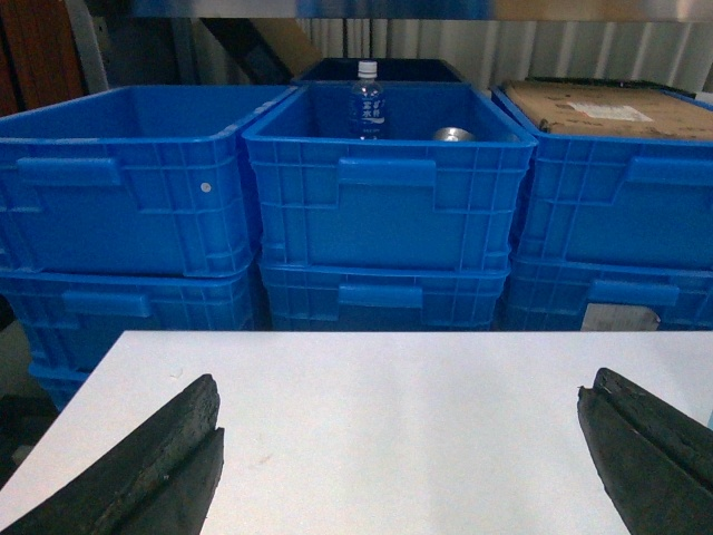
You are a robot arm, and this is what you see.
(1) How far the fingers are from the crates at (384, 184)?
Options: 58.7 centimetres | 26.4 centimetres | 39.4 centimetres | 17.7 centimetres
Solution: 39.4 centimetres
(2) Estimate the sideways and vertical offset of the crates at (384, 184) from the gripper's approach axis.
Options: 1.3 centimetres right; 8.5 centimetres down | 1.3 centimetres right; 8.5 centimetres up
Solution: 1.3 centimetres right; 8.5 centimetres down
